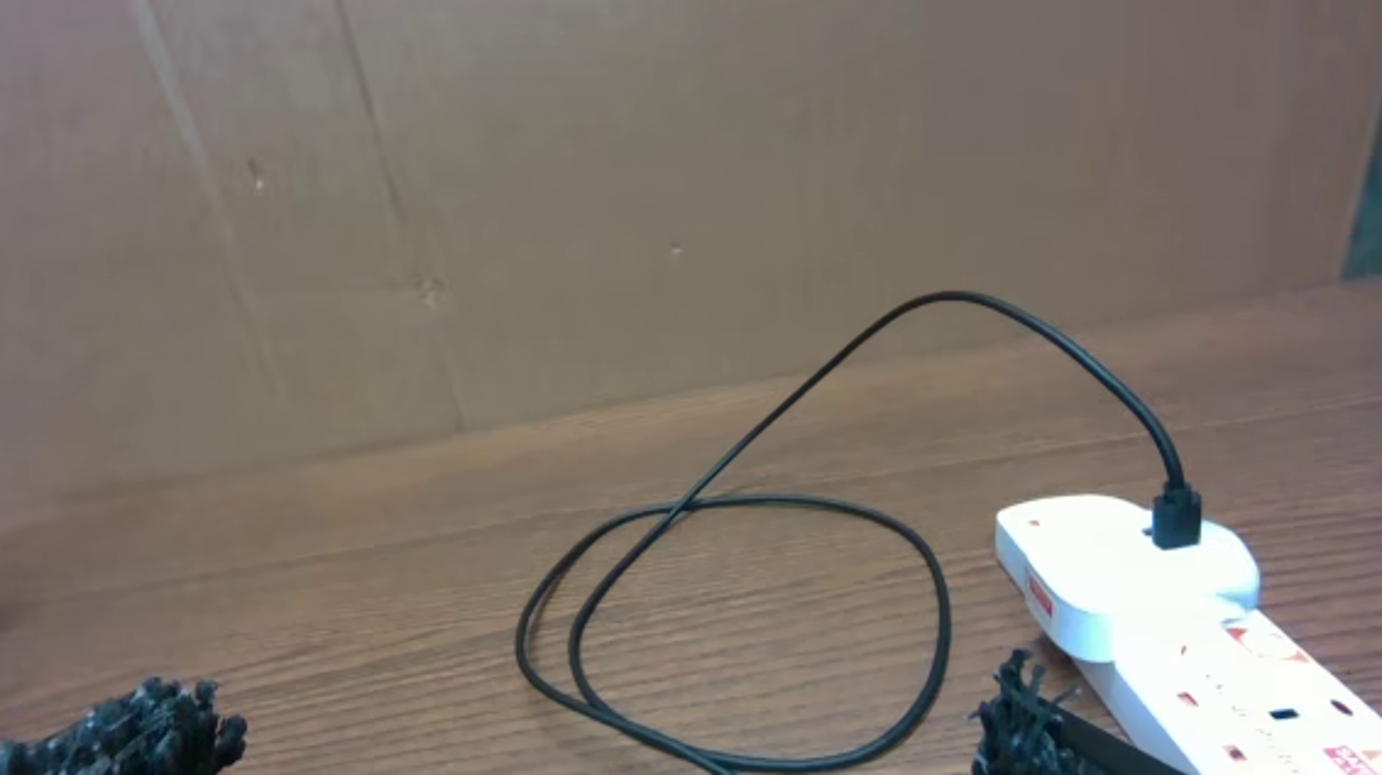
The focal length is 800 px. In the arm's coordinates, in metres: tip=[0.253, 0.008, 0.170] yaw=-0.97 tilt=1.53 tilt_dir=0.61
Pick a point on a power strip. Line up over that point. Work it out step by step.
Power strip: pixel (1231, 707)
Going straight down, the gripper lands: below the image
Gap right in the image ≈ 0.176 m
Gap up in the image ≈ 0.121 m
Image right, in the arm's axes = (cos(yaw), sin(yaw)) = (cos(-0.97), sin(-0.97)) = (0.565, -0.825)
Image up, in the arm's axes = (-sin(yaw), cos(yaw)) = (0.825, 0.565)
Move = gap right × image right + gap up × image up = 0.176 × (0.565, -0.825) + 0.121 × (0.825, 0.565) = (0.199, -0.077) m
Goal = tip + move = (0.253, 0.008) + (0.199, -0.077) = (0.452, -0.069) m
Length of the move = √(0.199² + (-0.077)²) = 0.213 m
Already lined up (within 0.02 m)? 0.213 ≥ 0.02, so no
